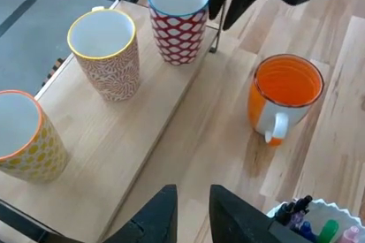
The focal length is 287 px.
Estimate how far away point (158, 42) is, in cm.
42.6
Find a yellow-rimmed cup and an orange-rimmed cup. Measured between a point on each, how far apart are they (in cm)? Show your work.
Yellow-rimmed cup: pixel (105, 44), depth ≈ 39.2 cm
Orange-rimmed cup: pixel (9, 138), depth ≈ 32.1 cm
Difference in the image plane ≈ 16.0 cm
Depth difference = 39.2 − 32.1 = 7.1 cm
Straight-line distance = √(difference in the image plane² + depth difference²) = √(16.0² + 7.1²) = 17.5 cm
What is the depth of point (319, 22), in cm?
55.0
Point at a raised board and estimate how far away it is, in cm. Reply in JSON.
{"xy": [124, 155], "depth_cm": 39.6}
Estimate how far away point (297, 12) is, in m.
0.564
